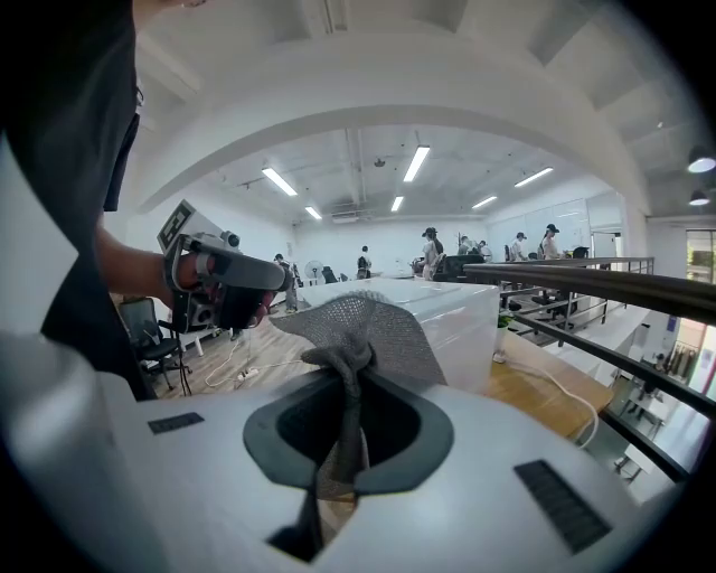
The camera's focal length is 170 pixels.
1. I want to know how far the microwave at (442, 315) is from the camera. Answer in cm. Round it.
about 19 centimetres
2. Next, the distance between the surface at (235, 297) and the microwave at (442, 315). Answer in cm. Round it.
about 25 centimetres
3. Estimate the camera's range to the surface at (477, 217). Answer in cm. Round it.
about 533 centimetres
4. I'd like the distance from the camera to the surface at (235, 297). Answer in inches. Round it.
about 7 inches
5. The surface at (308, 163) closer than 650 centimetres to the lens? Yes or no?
yes
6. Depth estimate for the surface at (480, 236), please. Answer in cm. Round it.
about 539 centimetres
